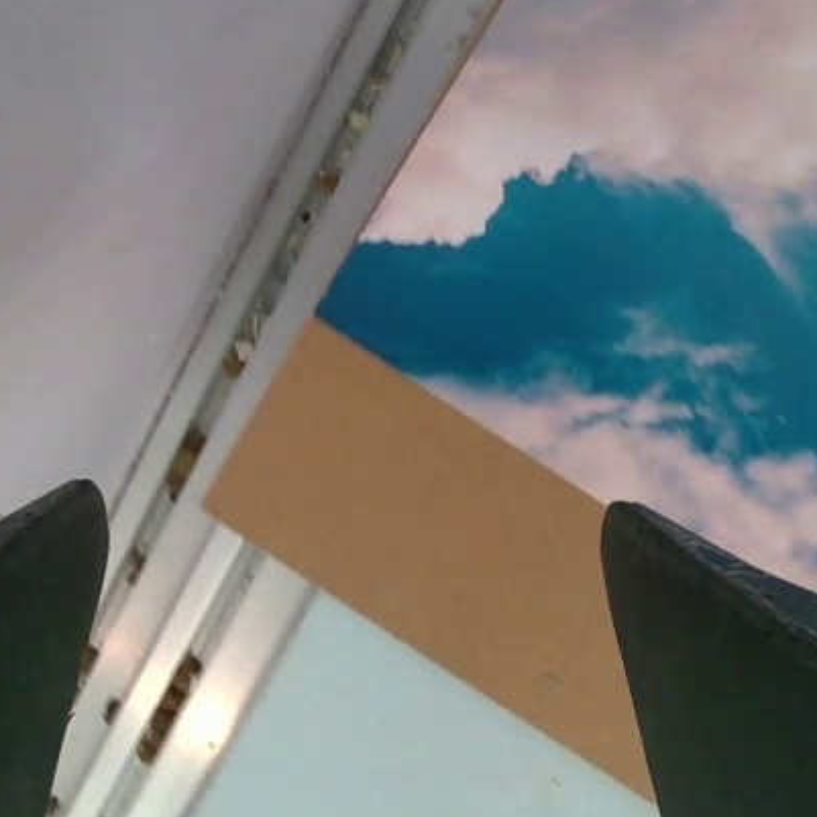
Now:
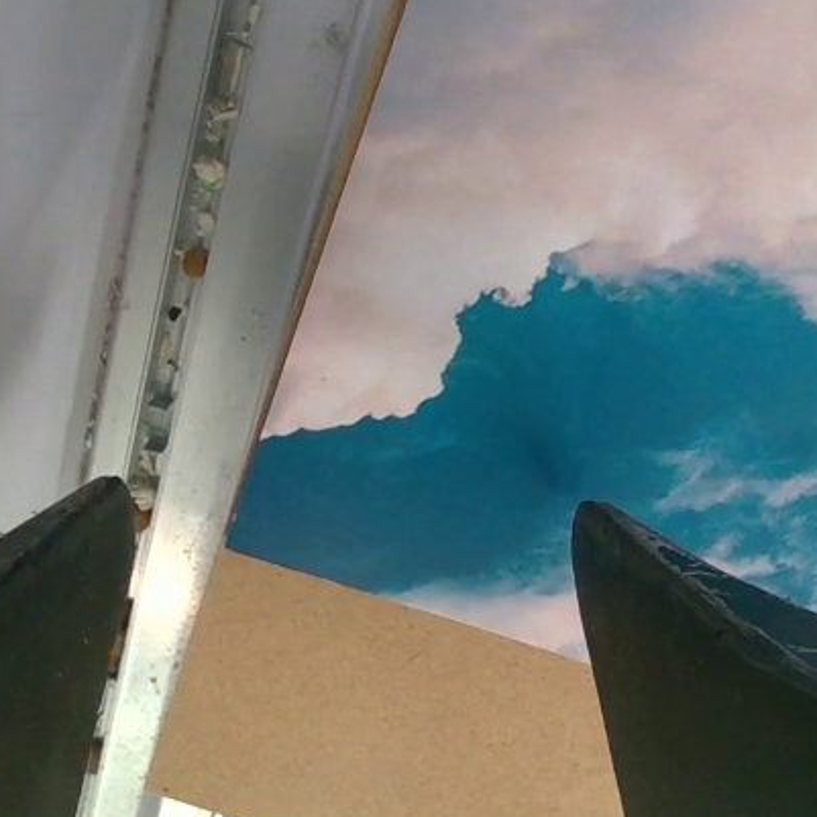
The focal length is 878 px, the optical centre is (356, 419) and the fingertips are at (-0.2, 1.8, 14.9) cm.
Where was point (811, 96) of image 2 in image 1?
[750, 84]
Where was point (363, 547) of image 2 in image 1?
[406, 334]
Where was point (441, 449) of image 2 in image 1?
[475, 274]
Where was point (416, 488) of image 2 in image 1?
[452, 299]
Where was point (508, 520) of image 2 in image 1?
[510, 338]
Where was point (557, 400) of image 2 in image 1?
[558, 255]
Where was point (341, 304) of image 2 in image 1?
[431, 160]
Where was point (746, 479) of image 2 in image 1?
[679, 341]
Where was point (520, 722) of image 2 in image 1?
[488, 508]
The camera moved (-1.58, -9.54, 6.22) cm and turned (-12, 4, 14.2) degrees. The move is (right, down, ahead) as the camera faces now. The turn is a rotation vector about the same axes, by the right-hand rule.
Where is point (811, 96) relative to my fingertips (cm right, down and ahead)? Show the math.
Match in image 1: (750, 84)
Lens distortion: small
Corrected for the turn = (750, 84) rotated by (12, -4, -14.2) degrees = (596, -226)
Shift in y = -226 - 96 = -322 px
Pixels from centre = -226 - 419 = -645 px
Depth = (focal length · move down - pixels from centre · move ahead) / shift = (878 · (-9.54) - (-645) · 6.22) / (-322) = (-8376.12 - (-4011.9)) / (-322) = -4364.22 / (-322) = 13.6 cm
Right of the camera = (x - centre x) · depth / focal length = (811 - 356) · 13.6 / 878 = 7.0 cm
Down from the camera = (y - centre y) · depth / focal length = (96 - 419) · 13.6 / 878 = -5.0 cm
From the fingertips = (right, down, depth) - fingertips = (7.0, -5.0, 13.6) - (-0.2, 1.8, 14.9) = (7.2, -6.8, -1.3) cm
Would closing now pinch that exact spot? no
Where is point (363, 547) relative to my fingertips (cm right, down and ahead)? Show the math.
Match in image 1: (406, 334)
Lens distortion: small
Corrected for the turn = (406, 334) rotated by (12, -4, -14.2) degrees = (299, 141)
Shift in y = 141 - 547 = -406 px
Pixels from centre = 141 - 419 = -278 px
Depth = (focal length · move down - pixels from centre · move ahead) / shift = (878 · (-9.54) - (-278) · 6.22) / (-406) = (-8376.12 - (-1729.16)) / (-406) = -6646.96 / (-406) = 16.4 cm
Right of the camera = (x - centre x) · depth / focal length = (363 - 356) · 16.4 / 878 = 0.1 cm
Down from the camera = (y - centre y) · depth / focal length = (547 - 419) · 16.4 / 878 = 2.4 cm
From the fingertips = (right, down, depth) - fingertips = (0.1, 2.4, 16.4) - (-0.2, 1.8, 14.9) = (0.3, 0.6, 1.5) cm
Would closing now pinch that exact spot? maybe
